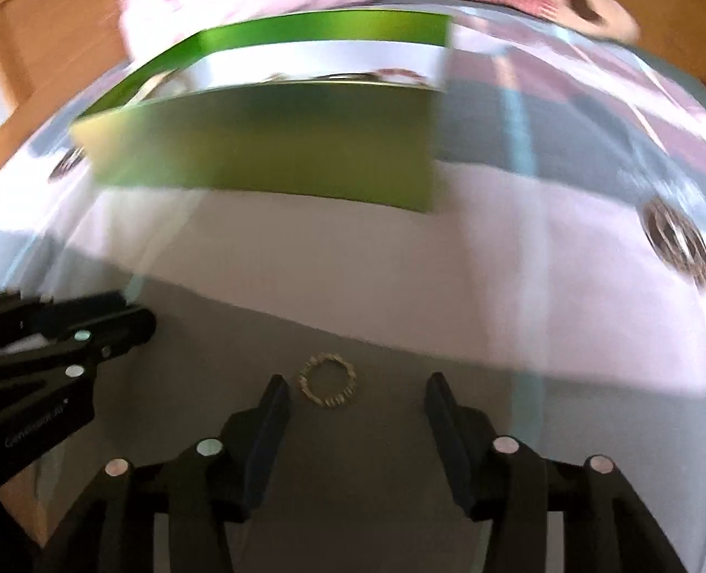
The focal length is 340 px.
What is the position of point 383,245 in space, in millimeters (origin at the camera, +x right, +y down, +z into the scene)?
(15, -20, 164)

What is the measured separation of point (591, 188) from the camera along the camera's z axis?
18.3 centimetres

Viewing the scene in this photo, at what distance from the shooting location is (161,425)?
0.12 metres

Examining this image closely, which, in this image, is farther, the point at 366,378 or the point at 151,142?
the point at 151,142

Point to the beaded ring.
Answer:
(328, 378)

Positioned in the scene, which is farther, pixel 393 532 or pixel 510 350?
pixel 510 350

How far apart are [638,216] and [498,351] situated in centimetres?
16.1

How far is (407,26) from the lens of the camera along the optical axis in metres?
0.24

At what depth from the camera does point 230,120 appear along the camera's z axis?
0.495 ft

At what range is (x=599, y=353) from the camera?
12.3 centimetres

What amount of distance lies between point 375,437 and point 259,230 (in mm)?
122

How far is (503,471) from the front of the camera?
63mm

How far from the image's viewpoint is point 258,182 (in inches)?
7.36

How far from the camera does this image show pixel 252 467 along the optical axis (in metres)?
0.07

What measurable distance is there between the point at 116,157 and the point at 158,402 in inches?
7.21

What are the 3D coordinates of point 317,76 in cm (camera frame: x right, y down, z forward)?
(-3.7, -21.2, 29.1)

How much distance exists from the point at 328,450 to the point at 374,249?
0.10m

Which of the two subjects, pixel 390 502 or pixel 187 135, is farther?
pixel 187 135
